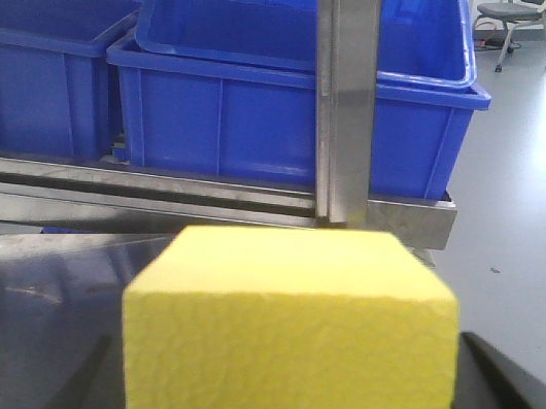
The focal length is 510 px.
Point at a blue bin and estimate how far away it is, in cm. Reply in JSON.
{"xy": [38, 93], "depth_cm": 66.4}
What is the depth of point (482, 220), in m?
2.170
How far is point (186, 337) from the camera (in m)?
0.078
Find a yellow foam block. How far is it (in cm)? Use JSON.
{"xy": [291, 354], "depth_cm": 8.0}
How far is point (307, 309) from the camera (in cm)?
7.8
